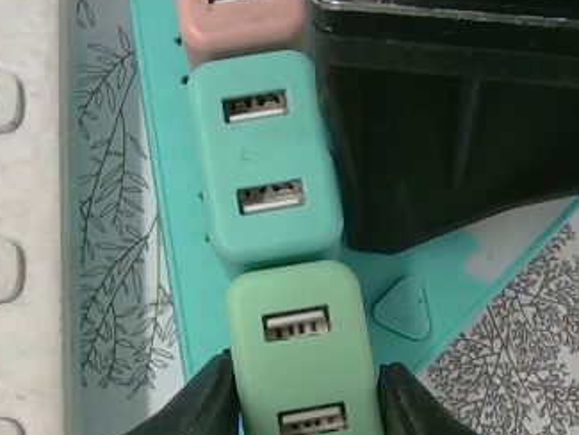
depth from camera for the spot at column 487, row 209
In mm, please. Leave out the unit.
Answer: 148
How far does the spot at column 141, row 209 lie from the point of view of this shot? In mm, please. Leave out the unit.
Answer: 208
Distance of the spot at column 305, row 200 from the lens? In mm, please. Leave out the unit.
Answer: 131
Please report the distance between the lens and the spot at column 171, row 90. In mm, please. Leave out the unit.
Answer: 190
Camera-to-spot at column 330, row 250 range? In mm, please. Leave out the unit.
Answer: 133
